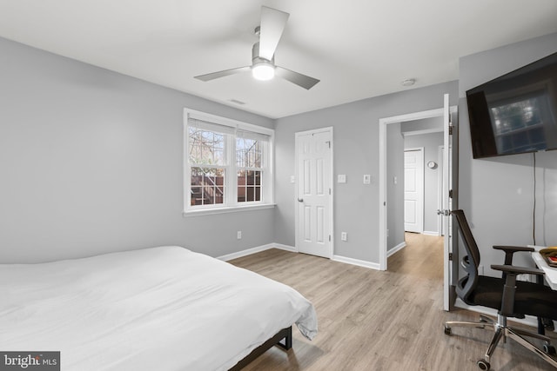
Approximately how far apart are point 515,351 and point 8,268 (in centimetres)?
399

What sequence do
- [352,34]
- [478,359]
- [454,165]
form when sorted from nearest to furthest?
[478,359] → [352,34] → [454,165]

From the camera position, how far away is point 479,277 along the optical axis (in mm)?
2162

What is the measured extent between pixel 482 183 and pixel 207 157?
11.3ft

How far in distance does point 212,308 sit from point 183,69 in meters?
2.50

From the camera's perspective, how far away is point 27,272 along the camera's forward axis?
2.07 metres

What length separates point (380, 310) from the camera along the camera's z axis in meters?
2.54

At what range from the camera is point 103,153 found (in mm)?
2828

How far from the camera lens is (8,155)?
2277 millimetres

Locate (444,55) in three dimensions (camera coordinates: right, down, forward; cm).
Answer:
(163, -128, 253)

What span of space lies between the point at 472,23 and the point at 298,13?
137 centimetres

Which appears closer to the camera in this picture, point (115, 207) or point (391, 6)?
point (391, 6)

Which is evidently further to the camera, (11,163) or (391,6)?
(11,163)

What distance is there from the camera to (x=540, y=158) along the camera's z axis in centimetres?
219

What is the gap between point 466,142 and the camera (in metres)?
2.55

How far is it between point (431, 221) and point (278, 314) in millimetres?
5740

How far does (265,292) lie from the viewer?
5.76 feet

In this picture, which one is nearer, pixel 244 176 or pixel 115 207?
pixel 115 207

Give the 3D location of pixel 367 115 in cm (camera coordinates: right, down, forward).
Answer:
(133, -104, 384)

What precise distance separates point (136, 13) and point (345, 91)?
255 cm

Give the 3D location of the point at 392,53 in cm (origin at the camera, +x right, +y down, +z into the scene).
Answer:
(110, -128, 250)

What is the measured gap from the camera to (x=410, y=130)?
15.4ft

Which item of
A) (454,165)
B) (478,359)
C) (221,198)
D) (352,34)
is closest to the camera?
(478,359)
